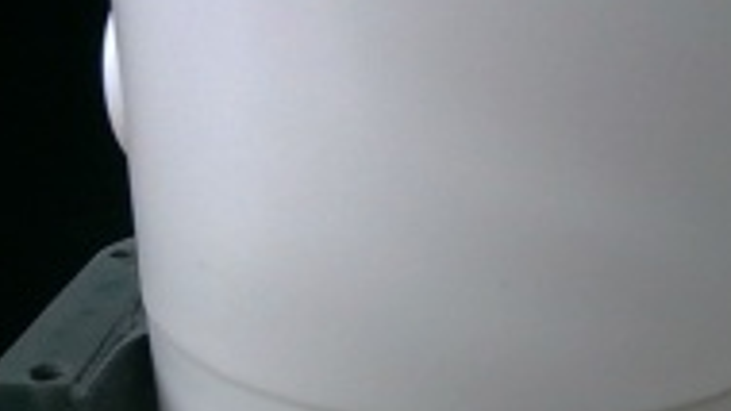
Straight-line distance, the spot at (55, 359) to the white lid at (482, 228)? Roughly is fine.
4 cm.
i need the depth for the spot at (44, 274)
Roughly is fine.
137 cm.
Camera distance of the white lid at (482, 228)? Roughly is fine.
5 cm.
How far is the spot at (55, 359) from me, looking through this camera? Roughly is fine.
7 cm.
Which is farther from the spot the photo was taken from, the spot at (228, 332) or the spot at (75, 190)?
The spot at (75, 190).
